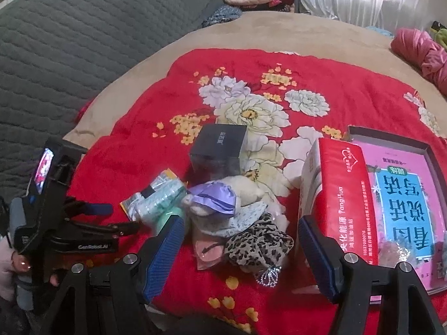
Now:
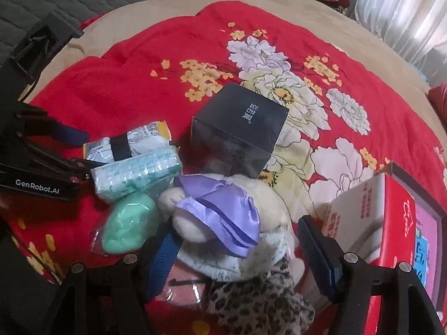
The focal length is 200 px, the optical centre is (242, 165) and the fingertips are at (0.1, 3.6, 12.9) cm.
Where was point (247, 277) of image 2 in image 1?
[242, 229]
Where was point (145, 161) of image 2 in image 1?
[163, 191]
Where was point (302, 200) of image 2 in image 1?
[279, 180]
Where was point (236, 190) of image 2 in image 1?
[219, 184]
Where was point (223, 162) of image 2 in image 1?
[216, 173]
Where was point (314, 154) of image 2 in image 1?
[280, 147]
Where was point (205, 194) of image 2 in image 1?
[202, 191]
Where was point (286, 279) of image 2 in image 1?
[269, 225]
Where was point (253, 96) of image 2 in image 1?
[221, 126]
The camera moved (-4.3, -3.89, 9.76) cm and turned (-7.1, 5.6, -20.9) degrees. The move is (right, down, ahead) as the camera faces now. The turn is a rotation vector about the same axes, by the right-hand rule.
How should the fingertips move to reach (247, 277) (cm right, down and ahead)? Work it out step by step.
In image 1: (242, 229)
Lens distortion: too large to triangulate
Estimated depth ~ 11.5 cm
Right of the camera ~ 0.3 cm
Down from the camera ~ 7.3 cm
Offset = (right, down, depth) - fingertips = (0.3, 7.3, 11.5) - (0.1, 3.6, 12.9) = (0.2, 3.7, -1.4) cm
Between the fingers? no
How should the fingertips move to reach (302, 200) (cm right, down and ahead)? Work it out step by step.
In image 1: (279, 180)
Lens distortion: small
With the camera's turn undone = (279, 180) rotated by (7.1, -5.6, 20.9) degrees = (256, 164)
Disparity in x = 256 - 302 = -46 px
Pixels from centre = 256 - 242 = 14 px
Depth = (focal length * move right - pixels from centre * move ahead) / disparity = (200 * (-4.3) - 14 * 9.76) / (-46) = (-860 - 136.64) / (-46) = -996.64 / (-46) = 21.7 cm
Right of the camera ~ 6.7 cm
Down from the camera ~ 4.0 cm
Offset = (right, down, depth) - fingertips = (6.7, 4.0, 21.7) - (0.1, 3.6, 12.9) = (6.6, 0.4, 8.8) cm
Between the fingers? no
